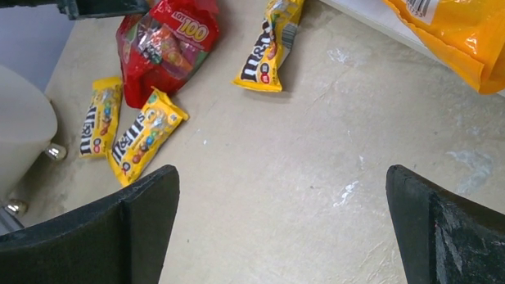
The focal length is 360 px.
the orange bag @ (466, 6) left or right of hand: Right.
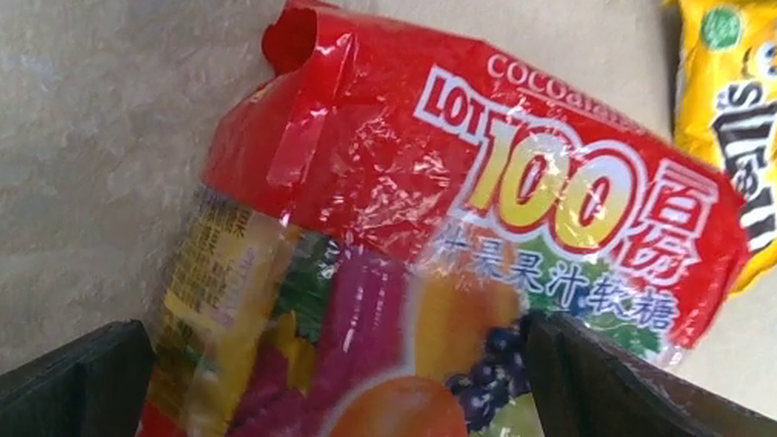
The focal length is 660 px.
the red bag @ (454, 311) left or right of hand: Right.
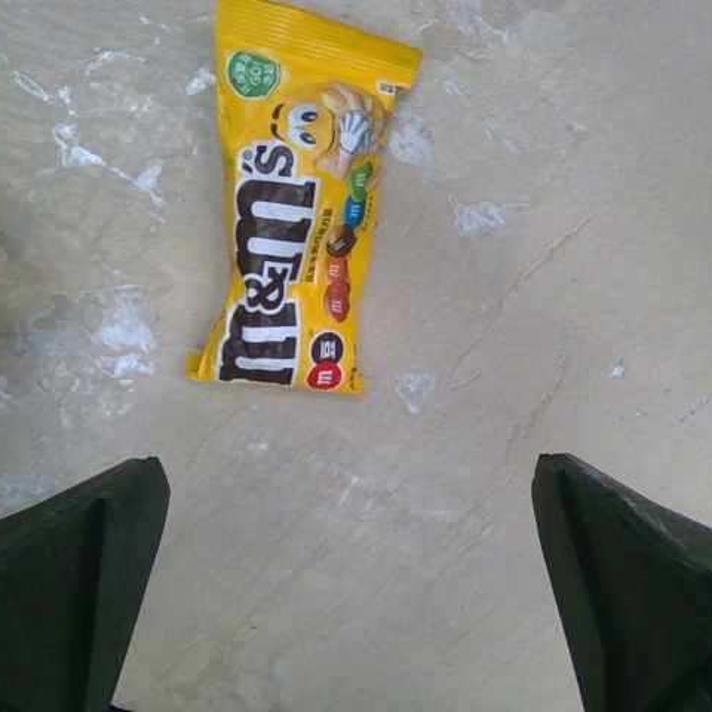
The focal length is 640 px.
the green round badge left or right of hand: Left.
